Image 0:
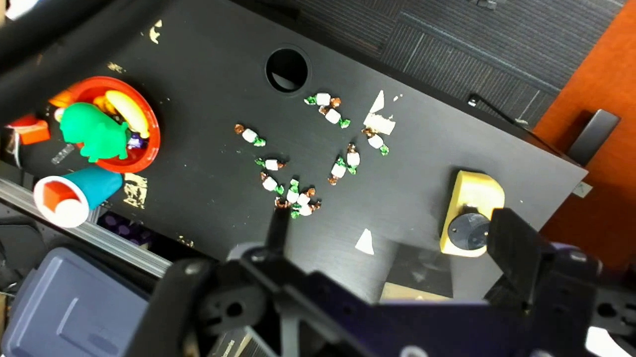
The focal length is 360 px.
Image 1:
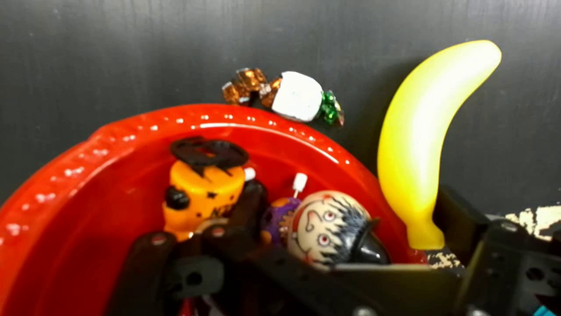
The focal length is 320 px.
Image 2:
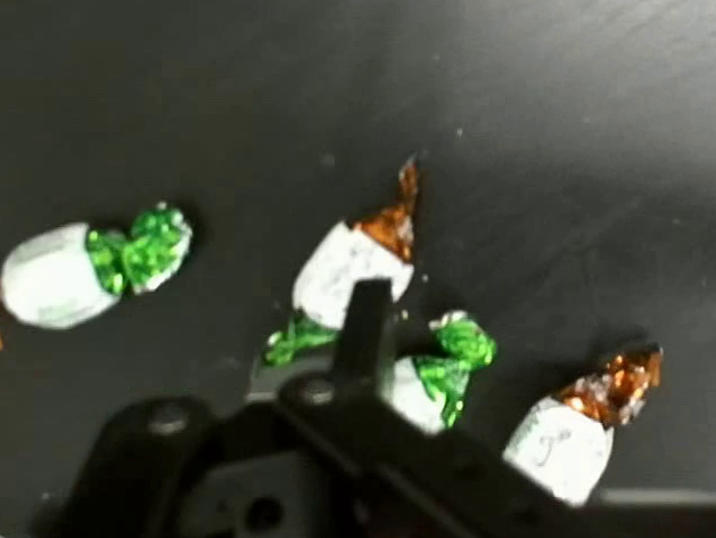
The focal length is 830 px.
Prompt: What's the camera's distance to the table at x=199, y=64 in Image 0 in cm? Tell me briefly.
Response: Maybe 63.1 centimeters.

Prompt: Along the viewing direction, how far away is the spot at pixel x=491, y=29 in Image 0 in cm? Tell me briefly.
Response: Close to 127.6 centimeters.

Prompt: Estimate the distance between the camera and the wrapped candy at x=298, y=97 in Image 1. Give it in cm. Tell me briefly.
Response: Looks like 15.2 centimeters.

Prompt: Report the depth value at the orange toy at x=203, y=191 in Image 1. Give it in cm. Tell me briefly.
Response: Approximately 11.9 centimeters.

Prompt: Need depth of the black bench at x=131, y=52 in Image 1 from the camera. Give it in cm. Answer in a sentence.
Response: It's about 15.2 centimeters away.

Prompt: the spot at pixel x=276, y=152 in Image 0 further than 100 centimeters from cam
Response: No.

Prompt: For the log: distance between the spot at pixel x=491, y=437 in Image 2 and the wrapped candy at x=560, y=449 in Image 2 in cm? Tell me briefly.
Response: Roughly 2.2 centimeters.

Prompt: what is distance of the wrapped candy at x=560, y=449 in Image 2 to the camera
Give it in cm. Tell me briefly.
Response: Around 18.2 centimeters.

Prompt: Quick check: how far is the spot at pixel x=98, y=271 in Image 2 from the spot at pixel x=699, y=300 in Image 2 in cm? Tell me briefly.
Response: Around 13.7 centimeters.

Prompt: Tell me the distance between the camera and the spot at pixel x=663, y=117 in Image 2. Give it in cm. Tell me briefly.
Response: Approximately 17.9 centimeters.

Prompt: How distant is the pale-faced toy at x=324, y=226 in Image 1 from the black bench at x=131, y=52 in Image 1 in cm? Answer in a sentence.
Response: The distance is about 12.0 centimeters.

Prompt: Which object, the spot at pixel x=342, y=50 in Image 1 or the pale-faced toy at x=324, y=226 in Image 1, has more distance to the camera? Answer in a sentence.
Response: The spot at pixel x=342, y=50 in Image 1 sits farther back.

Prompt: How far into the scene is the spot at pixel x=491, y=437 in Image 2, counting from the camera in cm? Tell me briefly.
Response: 19.9 centimeters from the camera.

